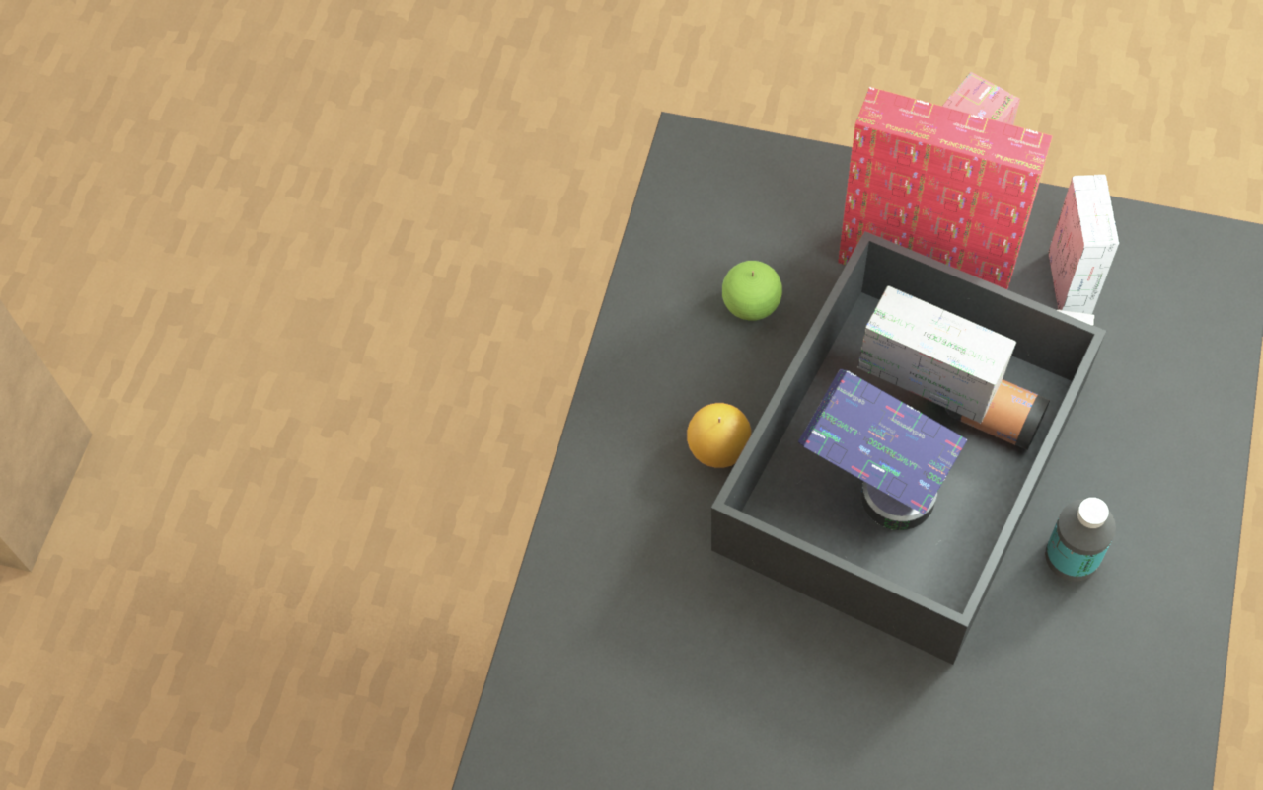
Between the box @ (1082, 244) and the surface at (217, 453), the one that comes first in depth is the box @ (1082, 244).
Between the surface at (605, 257) and the surface at (665, 150), the one that comes first in depth is the surface at (665, 150).
Between the surface at (293, 547) and the surface at (914, 288), the one that comes first in depth is the surface at (914, 288).
The surface at (573, 478) sits 2.08 m from the camera.
Measured point to point, the surface at (217, 453) and the box @ (1082, 244) are 1.58 m apart.
